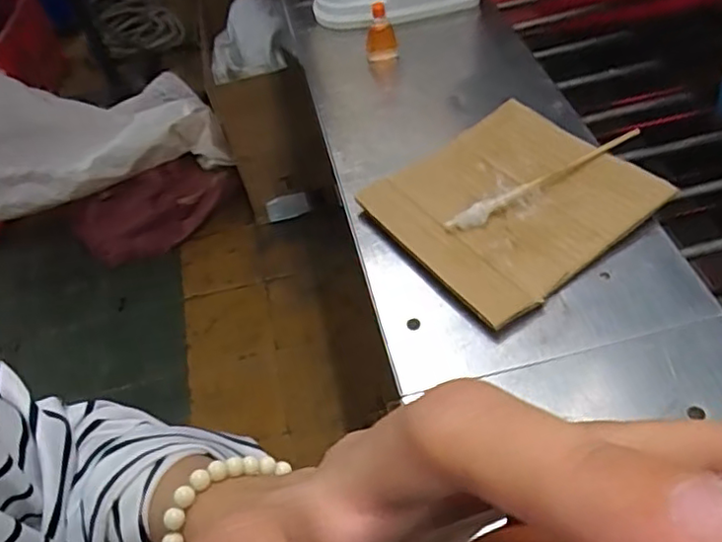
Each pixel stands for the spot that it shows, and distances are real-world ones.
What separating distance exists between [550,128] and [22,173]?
1.315 m

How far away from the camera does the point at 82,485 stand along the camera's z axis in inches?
11.13

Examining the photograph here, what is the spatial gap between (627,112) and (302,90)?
0.732m

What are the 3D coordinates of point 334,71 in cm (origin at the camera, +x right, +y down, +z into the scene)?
(-3.1, -22.5, 71.0)

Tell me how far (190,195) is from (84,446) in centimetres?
142.3

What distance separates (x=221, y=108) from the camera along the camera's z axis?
1.328 meters

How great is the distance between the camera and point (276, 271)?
61.71 inches

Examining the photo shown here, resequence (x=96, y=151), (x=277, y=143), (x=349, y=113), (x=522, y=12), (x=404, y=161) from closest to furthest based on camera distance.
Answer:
(x=404, y=161) < (x=349, y=113) < (x=522, y=12) < (x=277, y=143) < (x=96, y=151)

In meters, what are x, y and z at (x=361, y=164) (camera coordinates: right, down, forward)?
(-0.001, -0.102, 0.607)

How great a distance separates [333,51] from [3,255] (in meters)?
1.330

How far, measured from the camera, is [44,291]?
1.686 metres

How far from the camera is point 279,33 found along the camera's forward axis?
1.357 metres

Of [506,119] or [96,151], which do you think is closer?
[506,119]

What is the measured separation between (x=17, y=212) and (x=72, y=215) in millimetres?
147

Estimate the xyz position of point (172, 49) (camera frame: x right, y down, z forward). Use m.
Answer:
(-0.682, -0.792, 2.229)

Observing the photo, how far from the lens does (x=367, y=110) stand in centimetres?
66.2

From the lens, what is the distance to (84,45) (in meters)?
2.148

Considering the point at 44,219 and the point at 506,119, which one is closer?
the point at 506,119

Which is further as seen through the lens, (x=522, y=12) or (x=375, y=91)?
(x=522, y=12)

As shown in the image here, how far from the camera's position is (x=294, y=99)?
1.272 metres

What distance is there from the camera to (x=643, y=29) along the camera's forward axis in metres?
0.939

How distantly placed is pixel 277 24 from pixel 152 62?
932mm

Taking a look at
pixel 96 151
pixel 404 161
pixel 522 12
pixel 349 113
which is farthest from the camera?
pixel 96 151
